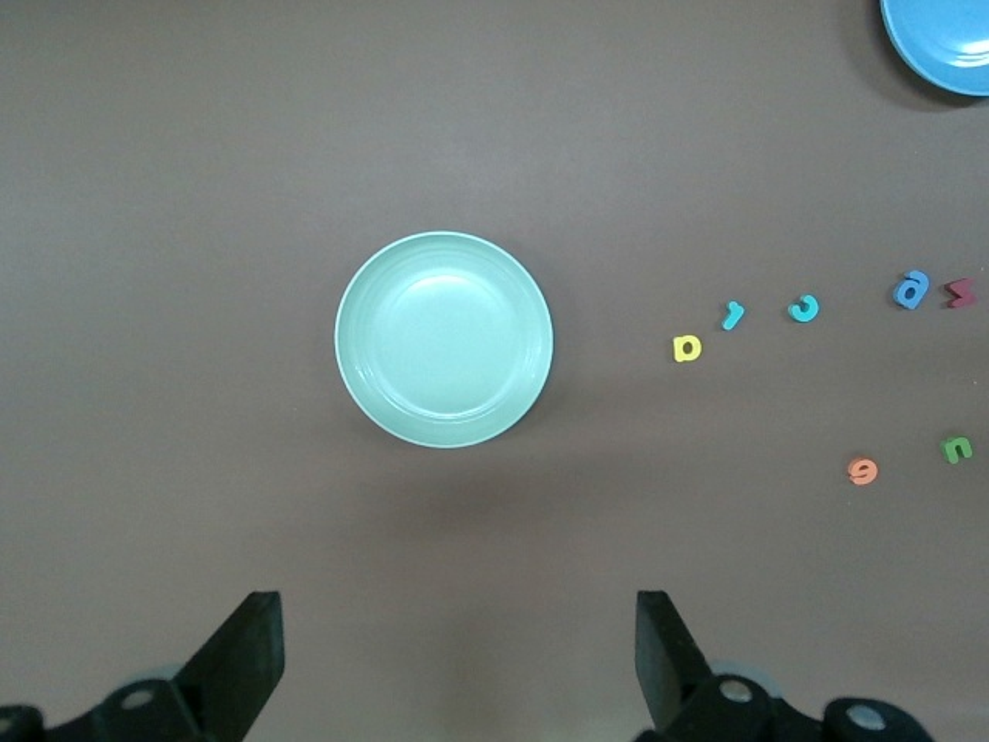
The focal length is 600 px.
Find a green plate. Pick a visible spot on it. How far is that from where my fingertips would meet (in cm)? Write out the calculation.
Where the fingertips would meet: at (461, 604), depth ≈ 16.4 cm
Green plate: at (444, 339), depth ≈ 56.1 cm
Ahead = object depth − fingertip depth = 56.1 − 16.4 = 39.7 cm
Right of the fingertips ≈ -4.1 cm
Down from the fingertips ≈ -9.8 cm
Straight-line distance = √(ahead² + right² + down²) = √(39.7² + (-4.1)² + (-9.8)²) = 41.1 cm
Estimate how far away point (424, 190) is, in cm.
54.5
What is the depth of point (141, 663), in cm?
62.9
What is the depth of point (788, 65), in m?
0.53
